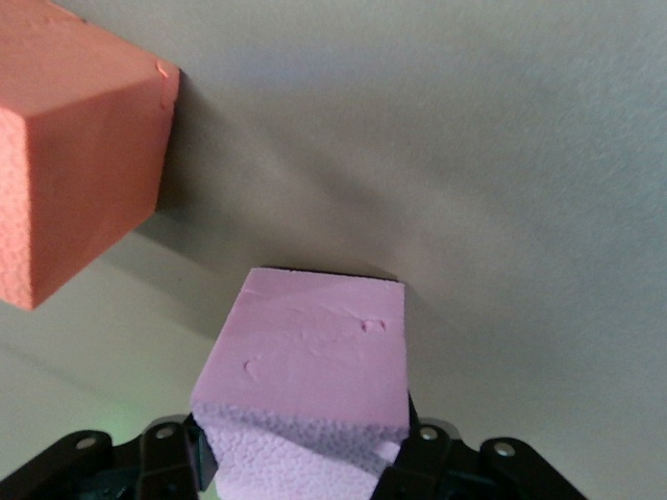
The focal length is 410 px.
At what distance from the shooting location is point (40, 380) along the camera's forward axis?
245 mm

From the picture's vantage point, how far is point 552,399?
17.9 centimetres

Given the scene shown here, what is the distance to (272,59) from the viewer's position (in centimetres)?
12.1

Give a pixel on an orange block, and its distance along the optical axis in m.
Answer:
(74, 156), 0.096 m

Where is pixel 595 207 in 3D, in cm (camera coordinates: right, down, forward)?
(8.3, -1.5, 12.9)

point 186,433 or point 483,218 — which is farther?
point 483,218

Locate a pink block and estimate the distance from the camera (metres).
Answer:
[314, 355], 0.125 metres

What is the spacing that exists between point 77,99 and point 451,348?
155mm

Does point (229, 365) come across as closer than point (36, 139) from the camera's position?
No

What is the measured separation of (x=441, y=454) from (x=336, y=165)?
0.303ft

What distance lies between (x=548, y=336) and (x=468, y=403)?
0.053 meters

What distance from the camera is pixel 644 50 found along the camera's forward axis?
0.341ft

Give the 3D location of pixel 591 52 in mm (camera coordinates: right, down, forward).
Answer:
(67, -53, 106)

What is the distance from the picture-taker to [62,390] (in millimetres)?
247

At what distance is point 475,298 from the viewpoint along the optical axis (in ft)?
0.514

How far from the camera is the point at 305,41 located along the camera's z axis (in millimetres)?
116

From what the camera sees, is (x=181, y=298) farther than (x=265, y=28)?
Yes

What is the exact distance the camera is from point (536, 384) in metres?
0.176
